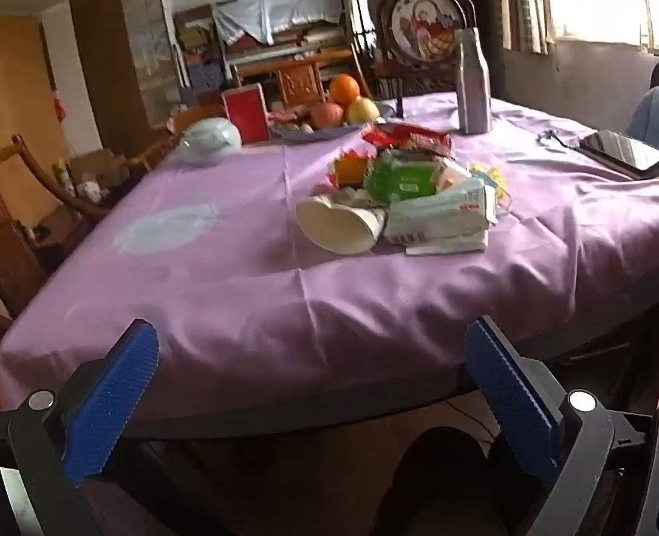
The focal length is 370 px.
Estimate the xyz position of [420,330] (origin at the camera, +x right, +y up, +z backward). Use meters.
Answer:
(0.066, -0.046, -0.267)

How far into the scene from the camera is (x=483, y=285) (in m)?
0.282

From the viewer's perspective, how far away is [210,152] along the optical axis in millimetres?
733

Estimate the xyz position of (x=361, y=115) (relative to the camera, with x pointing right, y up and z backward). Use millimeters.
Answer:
(72, 334, -775)

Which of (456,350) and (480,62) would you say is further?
(480,62)

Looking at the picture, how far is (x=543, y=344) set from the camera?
28.7 cm

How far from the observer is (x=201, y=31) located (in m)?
3.838

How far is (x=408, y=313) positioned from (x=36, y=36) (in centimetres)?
317.3

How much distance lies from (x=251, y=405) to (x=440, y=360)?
0.144 meters

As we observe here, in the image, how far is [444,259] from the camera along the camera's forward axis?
0.293 meters

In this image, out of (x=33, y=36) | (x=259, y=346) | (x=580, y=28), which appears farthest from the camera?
(x=33, y=36)

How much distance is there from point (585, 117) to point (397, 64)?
43.32 inches

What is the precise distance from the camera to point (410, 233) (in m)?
0.335

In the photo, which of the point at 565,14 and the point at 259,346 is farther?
the point at 565,14

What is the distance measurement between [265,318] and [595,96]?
1.655 metres

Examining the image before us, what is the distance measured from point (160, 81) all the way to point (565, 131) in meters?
3.263

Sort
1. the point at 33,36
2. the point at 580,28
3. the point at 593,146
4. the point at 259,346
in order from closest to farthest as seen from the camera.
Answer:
the point at 259,346 → the point at 593,146 → the point at 580,28 → the point at 33,36

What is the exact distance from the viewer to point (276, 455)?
0.995m

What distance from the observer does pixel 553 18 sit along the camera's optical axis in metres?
1.166

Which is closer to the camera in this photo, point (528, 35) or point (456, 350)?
point (456, 350)

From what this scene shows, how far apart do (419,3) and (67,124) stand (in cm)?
271.9

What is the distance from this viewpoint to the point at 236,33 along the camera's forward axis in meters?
3.963

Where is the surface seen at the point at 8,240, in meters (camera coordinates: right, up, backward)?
(-0.846, 0.037, -0.722)
